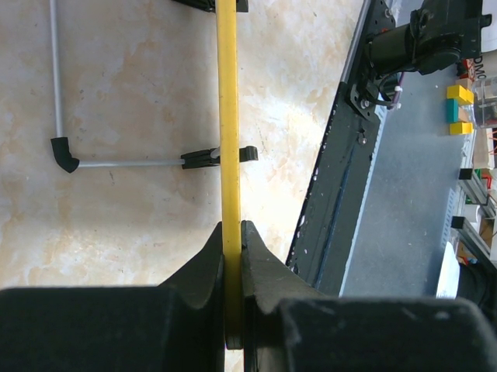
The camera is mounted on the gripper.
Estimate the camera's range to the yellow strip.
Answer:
About 0.112 meters from the camera.
